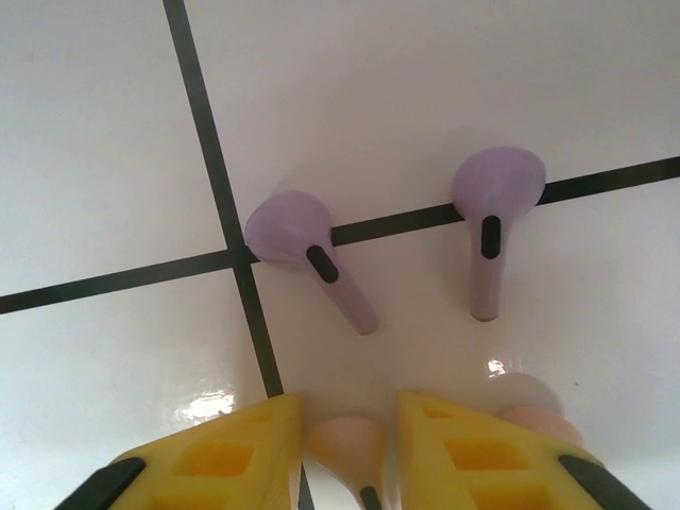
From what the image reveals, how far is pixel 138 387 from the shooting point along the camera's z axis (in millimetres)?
95

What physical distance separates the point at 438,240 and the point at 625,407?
5.5 centimetres

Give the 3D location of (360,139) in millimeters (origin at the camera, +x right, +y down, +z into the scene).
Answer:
(4, -23, 81)

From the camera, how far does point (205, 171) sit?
8.4 cm

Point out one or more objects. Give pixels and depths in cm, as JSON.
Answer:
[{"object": "pale pink earbud", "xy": [351, 444], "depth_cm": 9.1}]

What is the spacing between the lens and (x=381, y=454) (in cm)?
9.1

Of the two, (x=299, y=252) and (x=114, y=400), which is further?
(x=114, y=400)

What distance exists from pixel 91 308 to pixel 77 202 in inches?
0.91

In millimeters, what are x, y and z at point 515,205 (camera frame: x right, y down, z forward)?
(31, -10, 74)

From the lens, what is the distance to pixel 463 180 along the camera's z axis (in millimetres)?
76

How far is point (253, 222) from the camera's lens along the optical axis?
0.078 meters

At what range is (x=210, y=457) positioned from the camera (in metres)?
0.071

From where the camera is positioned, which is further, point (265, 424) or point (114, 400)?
point (114, 400)

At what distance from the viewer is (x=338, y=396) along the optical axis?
93mm

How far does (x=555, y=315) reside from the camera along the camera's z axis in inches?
3.40

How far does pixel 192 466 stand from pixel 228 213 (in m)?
0.047

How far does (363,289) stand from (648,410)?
67 mm
